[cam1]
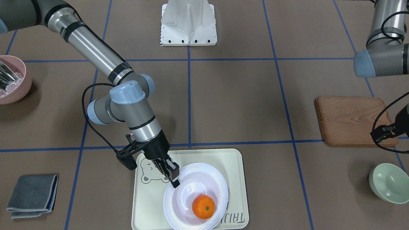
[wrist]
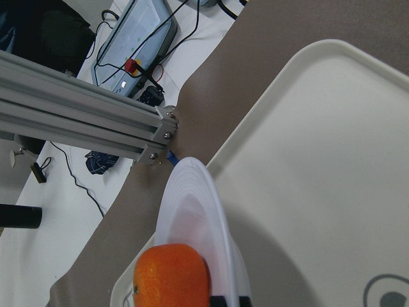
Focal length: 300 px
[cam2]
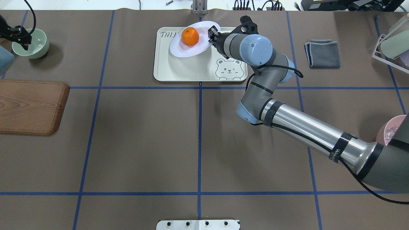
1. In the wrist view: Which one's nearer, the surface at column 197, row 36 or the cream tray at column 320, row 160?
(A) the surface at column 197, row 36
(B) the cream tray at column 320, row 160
(B) the cream tray at column 320, row 160
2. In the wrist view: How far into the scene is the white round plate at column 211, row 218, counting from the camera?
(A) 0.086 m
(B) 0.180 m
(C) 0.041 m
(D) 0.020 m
(B) 0.180 m
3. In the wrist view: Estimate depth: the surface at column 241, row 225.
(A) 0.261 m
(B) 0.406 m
(A) 0.261 m
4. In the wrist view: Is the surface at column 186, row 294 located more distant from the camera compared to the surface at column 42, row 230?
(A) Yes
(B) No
(B) No
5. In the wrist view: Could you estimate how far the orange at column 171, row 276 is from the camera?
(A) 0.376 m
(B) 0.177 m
(B) 0.177 m
